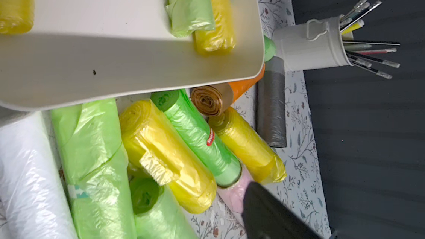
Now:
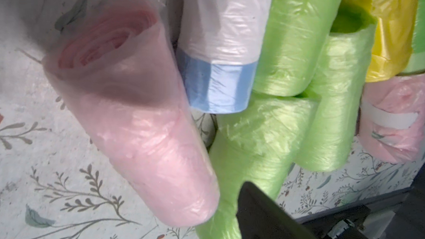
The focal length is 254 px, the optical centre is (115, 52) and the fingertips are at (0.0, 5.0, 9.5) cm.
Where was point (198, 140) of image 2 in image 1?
out of view
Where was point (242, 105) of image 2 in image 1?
out of view
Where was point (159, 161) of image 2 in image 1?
out of view
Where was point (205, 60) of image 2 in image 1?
out of view
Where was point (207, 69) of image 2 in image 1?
out of view
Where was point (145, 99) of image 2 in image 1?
out of view
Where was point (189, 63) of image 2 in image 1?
out of view
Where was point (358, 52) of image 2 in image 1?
[166, 212]
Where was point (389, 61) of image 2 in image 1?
[202, 193]
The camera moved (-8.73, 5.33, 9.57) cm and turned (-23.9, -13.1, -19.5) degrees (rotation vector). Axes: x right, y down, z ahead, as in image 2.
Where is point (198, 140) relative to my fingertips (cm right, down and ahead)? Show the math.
Match in image 1: out of view, so can't triangulate
Depth by eye ≈ 14.0 cm
Right of the camera ≈ 4.6 cm
Down from the camera ≈ 4.5 cm
Offset = (right, down, depth) - fingertips = (4.6, 4.5, 14.0) - (0.0, 5.0, 9.5) = (4.6, -0.5, 4.5) cm
If I closed now, would that point be between the fingertips? no
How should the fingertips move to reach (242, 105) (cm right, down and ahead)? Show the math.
Match in image 1: out of view, so can't triangulate
Depth by eye ≈ 14.0 cm
Right of the camera ≈ 7.0 cm
Down from the camera ≈ 2.7 cm
Offset = (right, down, depth) - fingertips = (7.0, 2.7, 14.0) - (0.0, 5.0, 9.5) = (7.0, -2.3, 4.5) cm
If I closed now, would that point be between the fingertips? no
